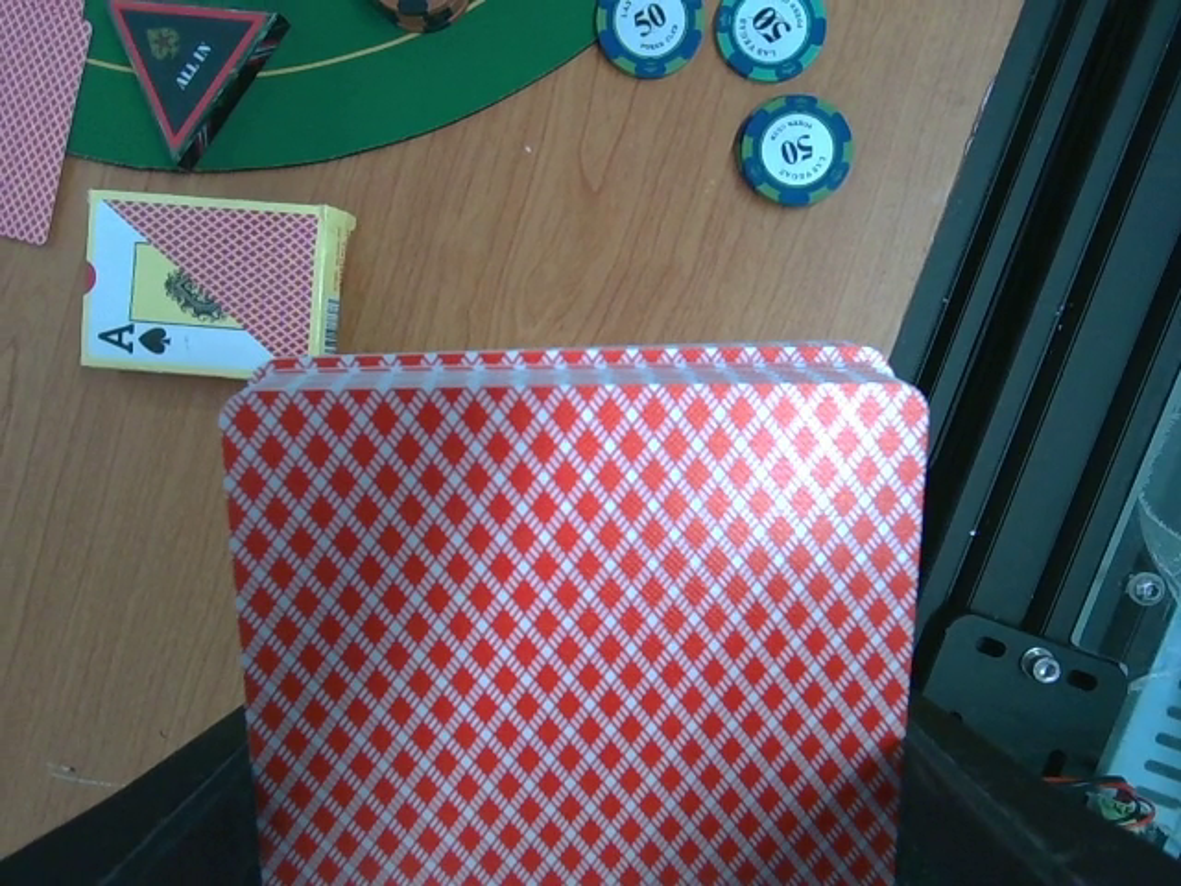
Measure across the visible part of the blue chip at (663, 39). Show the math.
True size ~ 3.8 cm
Edges: (598, 39), (702, 39)
Apparent size = 702 - 598 = 104 px
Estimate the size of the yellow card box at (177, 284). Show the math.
True size ~ 9.1 cm
Edges: (90, 278), (339, 296)
Apparent size = sqrt((339 - 90)**2 + (296 - 278)**2) = 250 px
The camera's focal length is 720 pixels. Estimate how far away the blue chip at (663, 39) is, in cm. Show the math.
Depth = focal length * true size / apparent size = 720 * 3.8 / 104 = 26.3 cm
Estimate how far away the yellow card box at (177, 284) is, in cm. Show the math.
Depth = focal length * true size / apparent size = 720 * 9.1 / 250 = 26.2 cm
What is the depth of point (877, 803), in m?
0.073
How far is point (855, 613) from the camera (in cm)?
6.9
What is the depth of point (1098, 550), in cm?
26.7
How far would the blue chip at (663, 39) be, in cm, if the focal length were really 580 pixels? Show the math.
Depth = focal length * true size / apparent size = 580 * 3.8 / 104 = 21.2 cm
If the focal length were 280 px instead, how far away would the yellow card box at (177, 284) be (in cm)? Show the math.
Depth = focal length * true size / apparent size = 280 * 9.1 / 250 = 10.2 cm
